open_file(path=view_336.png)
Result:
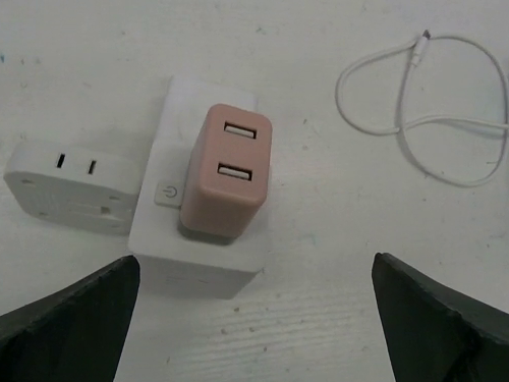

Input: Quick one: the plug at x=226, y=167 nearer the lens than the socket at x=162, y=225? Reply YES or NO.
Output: YES
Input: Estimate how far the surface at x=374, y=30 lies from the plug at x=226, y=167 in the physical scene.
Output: About 21.3cm
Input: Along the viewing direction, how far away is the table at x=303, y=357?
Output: About 25.5cm
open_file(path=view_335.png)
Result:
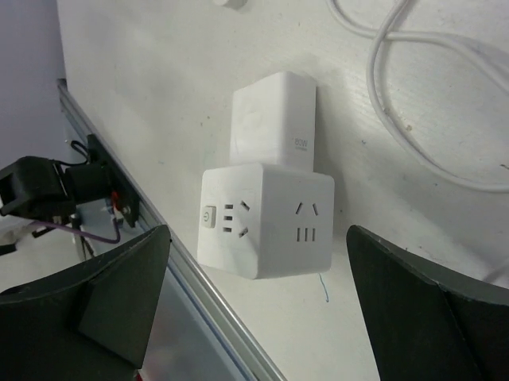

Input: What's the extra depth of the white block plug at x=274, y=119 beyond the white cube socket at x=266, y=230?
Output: About 2.4cm
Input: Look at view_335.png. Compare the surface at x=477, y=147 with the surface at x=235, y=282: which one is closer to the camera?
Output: The surface at x=477, y=147
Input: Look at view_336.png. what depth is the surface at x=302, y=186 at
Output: About 26.9cm
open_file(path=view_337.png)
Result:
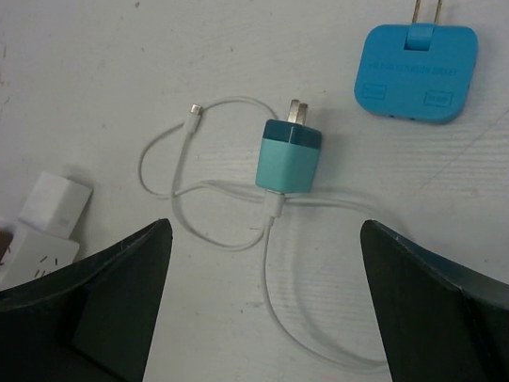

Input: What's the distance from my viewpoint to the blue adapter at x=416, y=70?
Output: About 21.0cm
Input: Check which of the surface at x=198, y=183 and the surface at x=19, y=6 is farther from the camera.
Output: The surface at x=19, y=6
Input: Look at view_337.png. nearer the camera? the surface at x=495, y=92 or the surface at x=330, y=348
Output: The surface at x=495, y=92
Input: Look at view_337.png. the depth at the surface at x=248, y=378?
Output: About 28.8cm
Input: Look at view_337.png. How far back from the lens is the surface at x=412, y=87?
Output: About 21.1cm
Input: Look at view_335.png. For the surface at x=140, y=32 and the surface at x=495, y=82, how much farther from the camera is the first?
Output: About 21.8cm
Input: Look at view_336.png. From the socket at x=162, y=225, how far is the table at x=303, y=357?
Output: About 14.2cm
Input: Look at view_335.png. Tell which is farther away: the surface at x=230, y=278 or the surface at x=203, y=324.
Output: The surface at x=203, y=324
